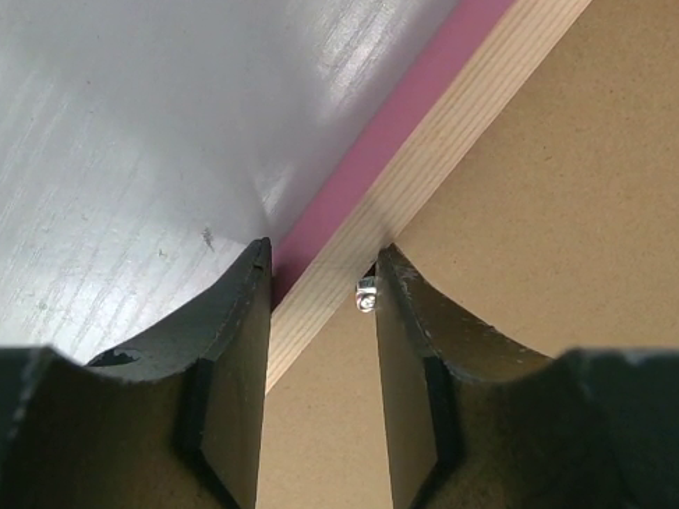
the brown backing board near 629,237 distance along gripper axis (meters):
0.015
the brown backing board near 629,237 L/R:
right
